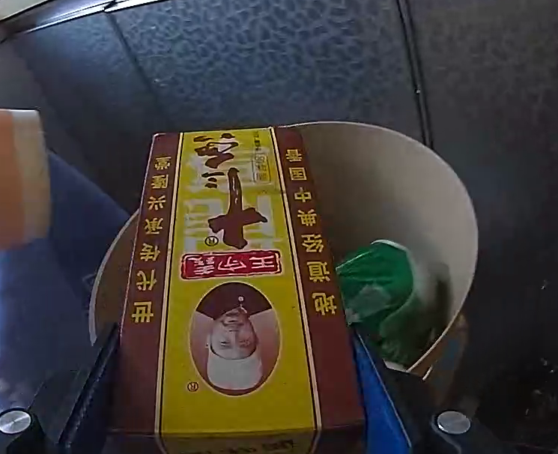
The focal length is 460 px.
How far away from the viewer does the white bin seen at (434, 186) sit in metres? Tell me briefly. It's about 0.250 meters away.
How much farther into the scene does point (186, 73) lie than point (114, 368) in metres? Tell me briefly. My estimate is 0.396 meters.
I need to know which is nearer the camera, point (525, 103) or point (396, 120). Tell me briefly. I'd say point (525, 103).
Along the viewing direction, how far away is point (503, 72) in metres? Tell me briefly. It's about 0.277 meters away.
